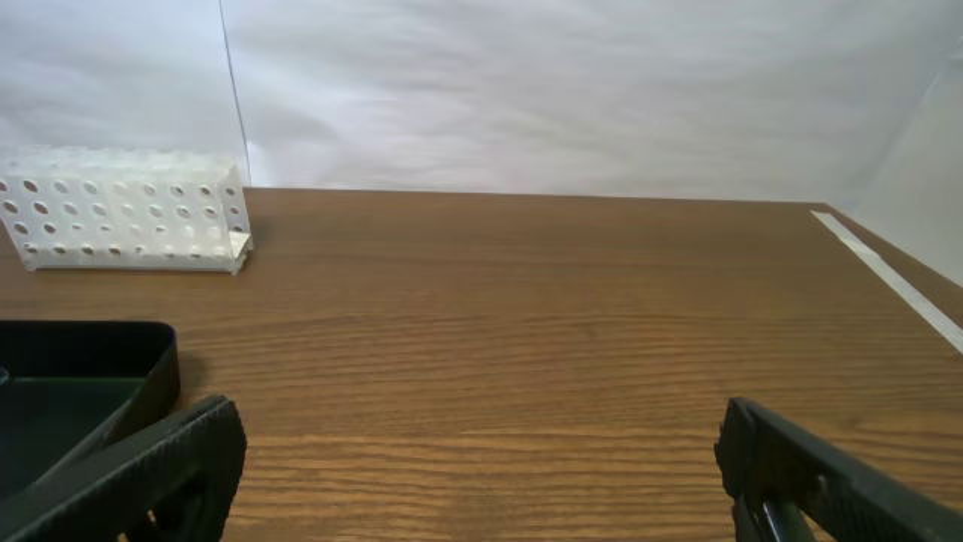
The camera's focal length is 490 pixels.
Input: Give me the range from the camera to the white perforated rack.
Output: The depth is 39.8 centimetres.
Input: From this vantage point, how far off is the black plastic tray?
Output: I'd say 30.9 centimetres.
